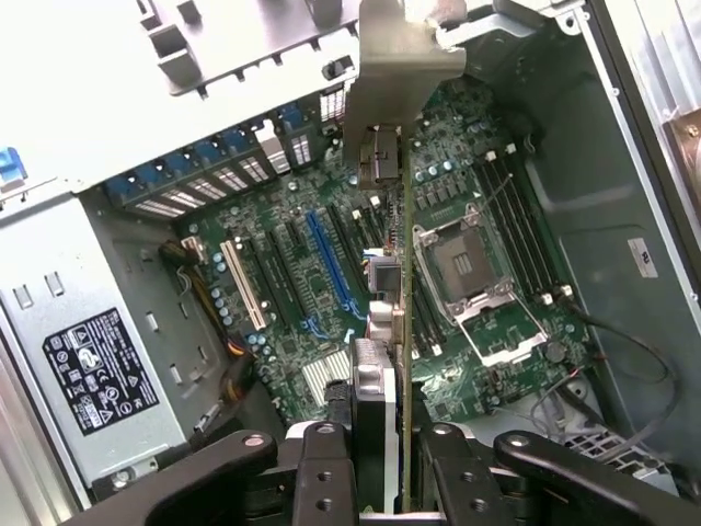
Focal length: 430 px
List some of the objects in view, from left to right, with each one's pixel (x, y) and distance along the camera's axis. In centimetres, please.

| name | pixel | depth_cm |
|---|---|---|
| blue plastic part | [119, 185] | 28.3 |
| blue plastic part | [148, 173] | 28.0 |
| blue plastic part | [176, 162] | 28.2 |
| blue plastic part | [206, 149] | 28.3 |
| blue plastic part | [233, 137] | 28.5 |
| blue plastic part | [290, 113] | 28.7 |
| blue plastic part | [348, 302] | 39.7 |
| black cable | [571, 399] | 43.4 |

